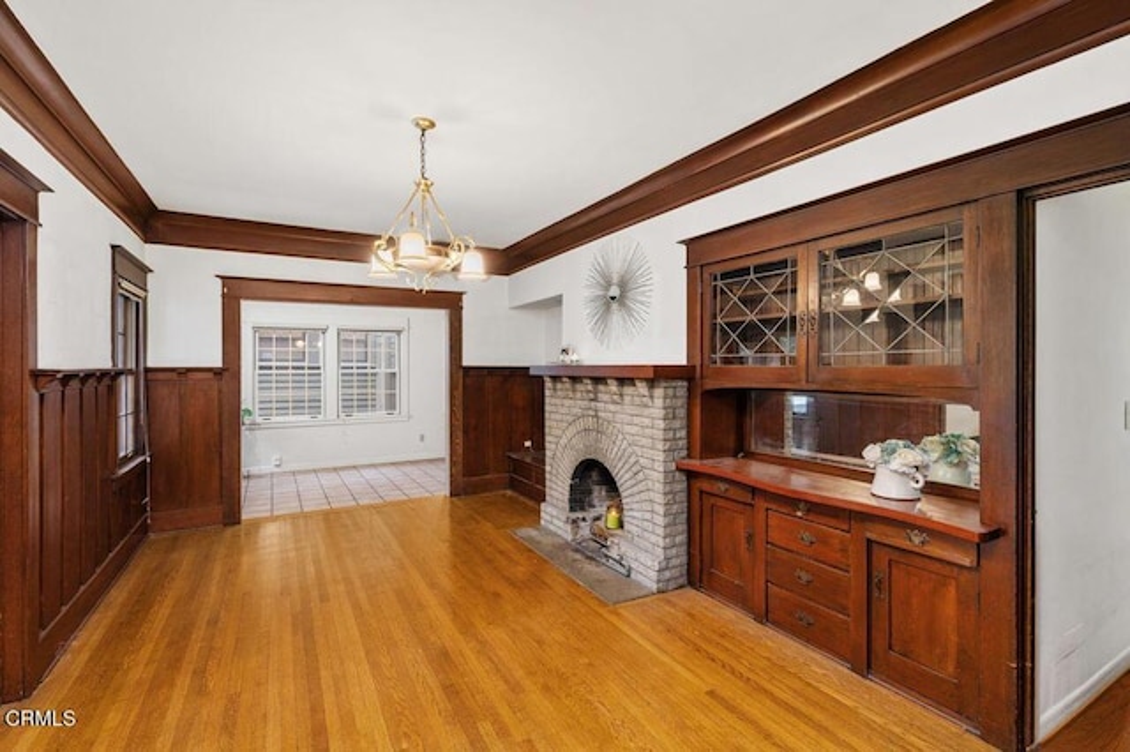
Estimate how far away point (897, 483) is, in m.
2.594
